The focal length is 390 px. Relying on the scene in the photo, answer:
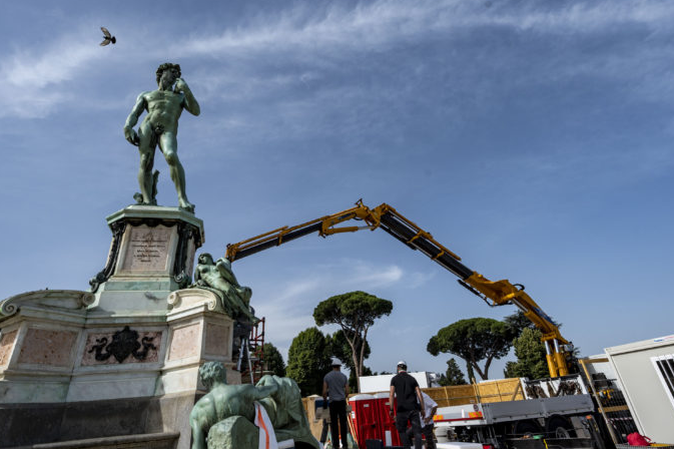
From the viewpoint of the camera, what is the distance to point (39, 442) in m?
4.91

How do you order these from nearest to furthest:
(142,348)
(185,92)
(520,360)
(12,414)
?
(12,414) → (142,348) → (185,92) → (520,360)

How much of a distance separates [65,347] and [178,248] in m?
2.22

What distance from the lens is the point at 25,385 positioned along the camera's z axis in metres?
5.15

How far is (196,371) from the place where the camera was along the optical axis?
17.4ft

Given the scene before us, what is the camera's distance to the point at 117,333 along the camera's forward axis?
586cm

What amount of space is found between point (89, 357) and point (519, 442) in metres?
10.2

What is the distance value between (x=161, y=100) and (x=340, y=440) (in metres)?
7.66

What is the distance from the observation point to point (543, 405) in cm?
1089

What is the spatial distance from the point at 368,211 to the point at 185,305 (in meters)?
11.5

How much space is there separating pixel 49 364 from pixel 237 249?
35.7 feet

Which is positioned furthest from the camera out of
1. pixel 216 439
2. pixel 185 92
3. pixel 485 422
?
pixel 485 422

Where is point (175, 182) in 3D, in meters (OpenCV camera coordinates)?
(-3.33, -0.86, 7.90)

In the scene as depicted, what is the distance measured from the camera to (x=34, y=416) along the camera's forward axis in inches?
196

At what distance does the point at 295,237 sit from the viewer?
55.3 feet

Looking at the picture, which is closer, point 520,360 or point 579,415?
point 579,415

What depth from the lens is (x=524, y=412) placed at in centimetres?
1080

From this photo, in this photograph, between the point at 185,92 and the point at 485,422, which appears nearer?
the point at 185,92

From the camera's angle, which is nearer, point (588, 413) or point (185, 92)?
point (185, 92)

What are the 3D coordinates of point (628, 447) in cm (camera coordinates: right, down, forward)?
(537, 409, 778)

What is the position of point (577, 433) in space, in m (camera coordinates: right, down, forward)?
(6.33, 5.48, 11.06)

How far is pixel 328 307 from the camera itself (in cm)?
4003

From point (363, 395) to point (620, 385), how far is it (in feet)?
19.4
